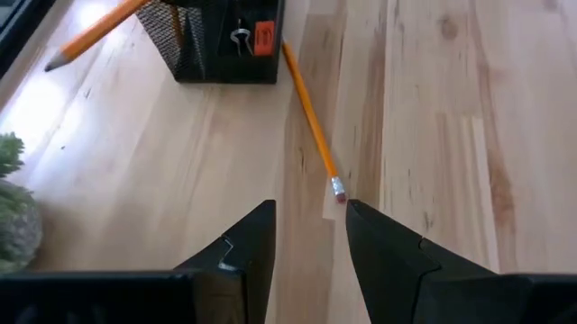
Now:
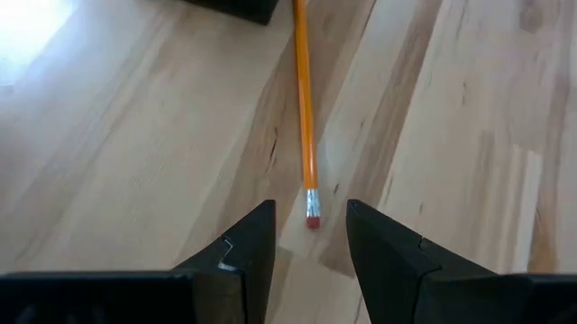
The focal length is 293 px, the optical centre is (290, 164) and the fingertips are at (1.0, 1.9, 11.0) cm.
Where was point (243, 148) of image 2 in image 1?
[283, 165]
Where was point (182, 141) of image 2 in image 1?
[244, 173]
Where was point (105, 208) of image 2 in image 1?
[208, 227]
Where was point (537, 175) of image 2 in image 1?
[482, 132]
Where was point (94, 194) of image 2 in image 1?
[198, 221]
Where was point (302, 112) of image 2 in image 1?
[314, 132]
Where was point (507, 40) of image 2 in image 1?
[437, 49]
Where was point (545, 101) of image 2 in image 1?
[474, 82]
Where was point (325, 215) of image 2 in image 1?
[347, 192]
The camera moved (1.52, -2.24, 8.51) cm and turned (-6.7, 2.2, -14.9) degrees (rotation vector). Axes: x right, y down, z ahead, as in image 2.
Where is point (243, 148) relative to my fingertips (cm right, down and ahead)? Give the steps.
Match in image 1: (283, 165)
Lens distortion: small
Without the rotation = (283, 165) rotated by (6.7, -2.2, 14.9) degrees = (276, 128)
Parallax in x = 276 − 243 = 33 px
Pixels from centre = 276 − 290 = -14 px
Depth = (focal length × move right − pixels from centre × move ahead) ÷ parallax = (293 × 1.52 − (-14) × 8.51) ÷ 33 = (445.36 − (-119.14)) ÷ 33 = 564.5 ÷ 33 = 17.1 cm
Right of the camera = (x − centre x) × depth ÷ focal length = (243 − 290) × 17.1 ÷ 293 = -2.7 cm
Down from the camera = (y − centre y) × depth ÷ focal length = (148 − 164) × 17.1 ÷ 293 = -0.9 cm
From the fingertips = (right, down, depth) − fingertips = (-2.7, -0.9, 17.1) − (1.0, 1.9, 11.0) = (-3.7, -2.8, 6.1) cm
Would the fingertips close on that exact spot? no
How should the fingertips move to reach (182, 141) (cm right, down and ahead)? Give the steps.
Match in image 1: (244, 173)
Lens distortion: small
Without the rotation = (244, 173) rotated by (6.7, -2.2, 14.9) degrees = (236, 125)
Parallax in x = 236 − 182 = 54 px
Pixels from centre = 236 − 290 = -54 px
Depth = (focal length × move right − pixels from centre × move ahead) ÷ parallax = (293 × 1.52 − (-54) × 8.51) ÷ 54 = (445.36 − (-459.54)) ÷ 54 = 904.9 ÷ 54 = 16.8 cm
Right of the camera = (x − centre x) × depth ÷ focal length = (182 − 290) × 16.8 ÷ 293 = -6.2 cm
Down from the camera = (y − centre y) × depth ÷ focal length = (141 − 164) × 16.8 ÷ 293 = -1.3 cm
From the fingertips = (right, down, depth) − fingertips = (-6.2, -1.3, 16.8) − (1.0, 1.9, 11.0) = (-7.2, -3.2, 5.8) cm
Would the fingertips close on that exact spot? no
